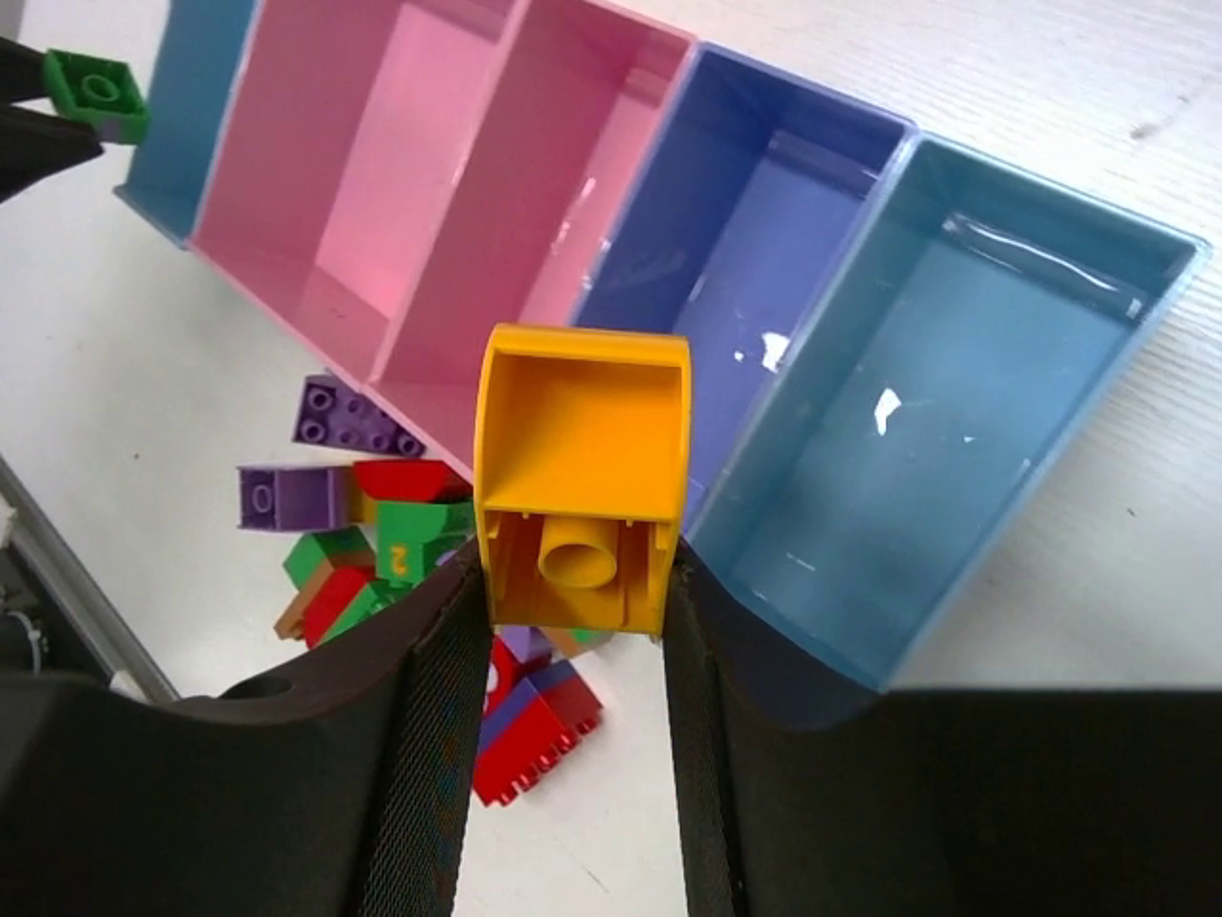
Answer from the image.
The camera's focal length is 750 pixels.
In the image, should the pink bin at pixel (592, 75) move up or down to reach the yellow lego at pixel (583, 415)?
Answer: down
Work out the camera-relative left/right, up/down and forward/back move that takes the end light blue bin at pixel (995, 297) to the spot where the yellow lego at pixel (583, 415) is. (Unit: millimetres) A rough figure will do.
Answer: left: 134 millimetres, then down: 49 millimetres, then back: 125 millimetres
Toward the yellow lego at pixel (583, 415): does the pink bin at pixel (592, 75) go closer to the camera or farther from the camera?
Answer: closer
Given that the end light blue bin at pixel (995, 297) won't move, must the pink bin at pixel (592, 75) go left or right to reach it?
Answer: right
